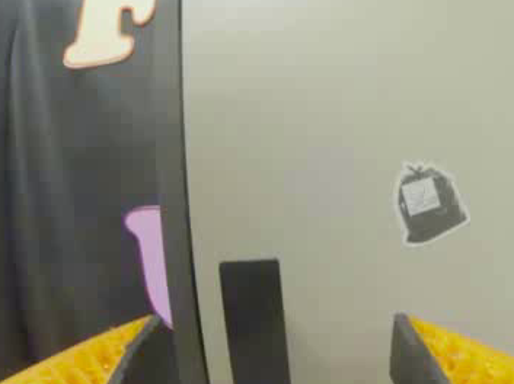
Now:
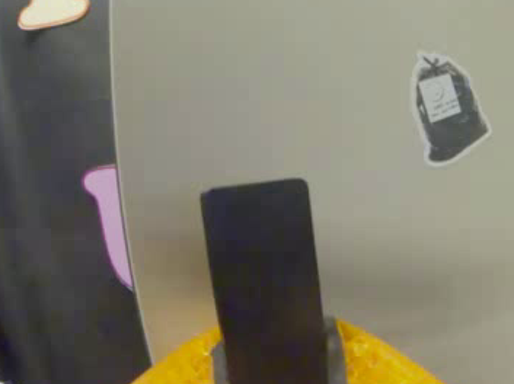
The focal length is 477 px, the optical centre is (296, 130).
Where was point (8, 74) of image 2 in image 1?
[52, 111]
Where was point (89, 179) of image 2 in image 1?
[132, 219]
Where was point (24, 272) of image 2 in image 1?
[62, 301]
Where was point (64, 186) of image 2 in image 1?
[107, 225]
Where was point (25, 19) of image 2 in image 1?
[70, 57]
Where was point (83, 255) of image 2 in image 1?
[124, 290]
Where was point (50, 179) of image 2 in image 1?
[93, 217]
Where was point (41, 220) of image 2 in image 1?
[81, 253]
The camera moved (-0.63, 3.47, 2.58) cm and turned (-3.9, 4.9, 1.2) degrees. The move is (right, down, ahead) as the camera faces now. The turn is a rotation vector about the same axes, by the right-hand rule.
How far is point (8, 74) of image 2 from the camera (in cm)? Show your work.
Match in image 1: (52, 111)
Lens distortion: too large to triangulate
Estimated depth ≈ 80.3 cm
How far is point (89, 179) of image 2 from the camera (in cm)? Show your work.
Match in image 1: (132, 219)
Lens distortion: too large to triangulate
Estimated depth ≈ 77.0 cm
